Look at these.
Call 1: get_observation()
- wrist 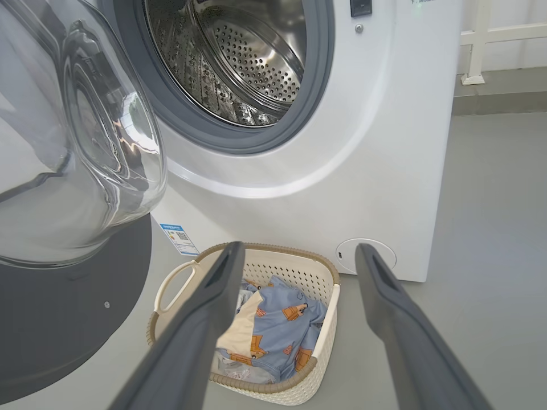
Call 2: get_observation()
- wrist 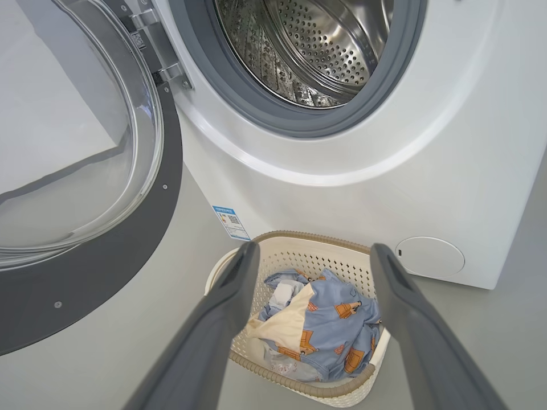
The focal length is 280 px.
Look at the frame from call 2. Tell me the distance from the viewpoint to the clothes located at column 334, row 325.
40.6 centimetres
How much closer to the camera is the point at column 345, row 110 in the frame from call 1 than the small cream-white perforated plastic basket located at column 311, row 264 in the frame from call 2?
16.8 centimetres
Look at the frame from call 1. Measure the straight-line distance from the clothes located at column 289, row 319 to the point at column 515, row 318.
35.9 centimetres
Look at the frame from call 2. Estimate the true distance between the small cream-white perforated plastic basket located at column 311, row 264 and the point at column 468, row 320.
27.0 centimetres
